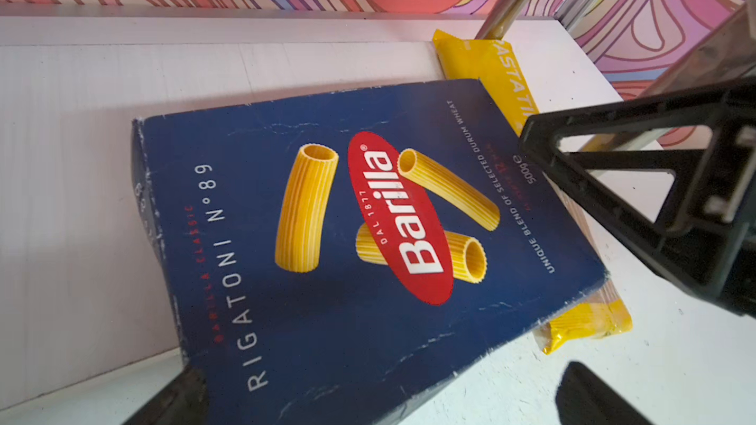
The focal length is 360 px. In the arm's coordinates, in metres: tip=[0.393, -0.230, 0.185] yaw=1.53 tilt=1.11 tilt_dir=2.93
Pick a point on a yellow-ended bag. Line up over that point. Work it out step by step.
Yellow-ended bag: pixel (490, 60)
Spot straight below the gripper: (342, 405)
Error right in the picture ≈ 0.137 m
Error up in the picture ≈ 0.272 m
Picture right, in the arm's axes = (cos(yaw), sin(yaw)) = (cos(1.53), sin(1.53)) = (0.041, 0.999)
Picture up, in the arm's axes = (-sin(yaw), cos(yaw)) = (-0.999, 0.041)
Move = error right × picture right + error up × picture up = 0.137 × (0.041, 0.999) + 0.272 × (-0.999, 0.041) = (-0.266, 0.148) m
Goal = tip + move = (0.393, -0.230) + (-0.266, 0.148) = (0.127, -0.082) m
Distance to move = √((-0.266)² + 0.148²) = 0.304 m
Lined up before the move (within 0.02 m)? 0.304 ≥ 0.02, so no
